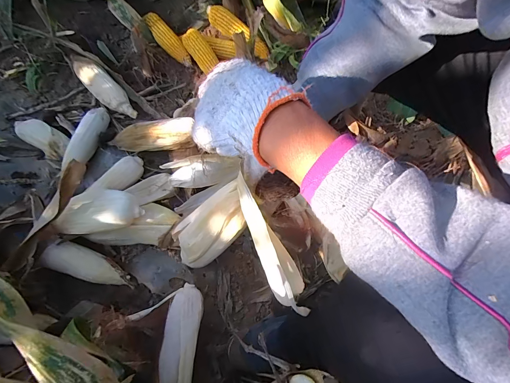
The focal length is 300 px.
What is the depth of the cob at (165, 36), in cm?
90.5
